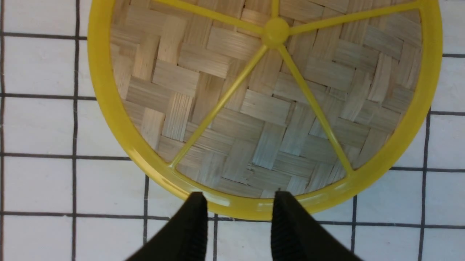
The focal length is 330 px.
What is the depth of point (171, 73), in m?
0.20
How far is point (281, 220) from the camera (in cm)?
10.0
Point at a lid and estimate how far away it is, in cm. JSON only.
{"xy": [268, 101], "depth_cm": 19.3}
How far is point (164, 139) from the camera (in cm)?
20.0
